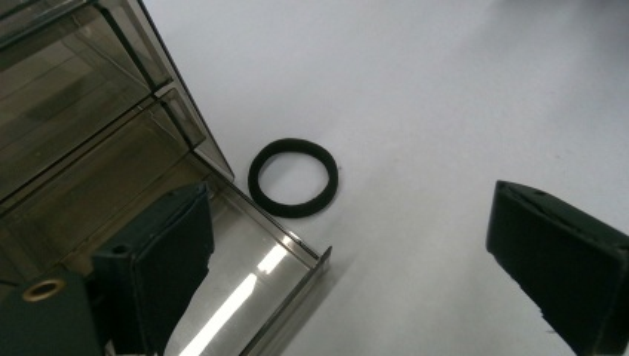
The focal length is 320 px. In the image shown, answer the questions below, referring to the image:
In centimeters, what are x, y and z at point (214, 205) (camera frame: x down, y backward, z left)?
(1.4, -16.1, 5.0)

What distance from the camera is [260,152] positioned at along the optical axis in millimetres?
173

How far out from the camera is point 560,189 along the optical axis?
0.162 meters

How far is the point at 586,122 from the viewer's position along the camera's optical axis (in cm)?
18.1

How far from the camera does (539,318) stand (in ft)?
0.440

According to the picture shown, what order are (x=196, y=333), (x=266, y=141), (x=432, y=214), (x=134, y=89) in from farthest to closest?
(x=266, y=141), (x=432, y=214), (x=196, y=333), (x=134, y=89)

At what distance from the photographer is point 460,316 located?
13.5 centimetres

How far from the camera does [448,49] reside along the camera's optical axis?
212 mm

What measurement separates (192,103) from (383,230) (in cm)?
10.1

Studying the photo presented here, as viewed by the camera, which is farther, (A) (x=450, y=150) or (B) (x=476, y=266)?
(A) (x=450, y=150)

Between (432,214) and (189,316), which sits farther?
(432,214)

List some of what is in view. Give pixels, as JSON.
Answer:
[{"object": "small black rubber ring", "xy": [292, 178]}]

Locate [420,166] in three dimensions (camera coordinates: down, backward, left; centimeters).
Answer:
(-0.6, -17.0, -5.6)

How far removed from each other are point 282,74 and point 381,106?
0.217 ft

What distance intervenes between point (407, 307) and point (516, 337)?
4.5 cm

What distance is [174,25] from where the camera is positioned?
0.232 m

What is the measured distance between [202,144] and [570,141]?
0.192m

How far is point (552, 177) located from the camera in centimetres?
16.5
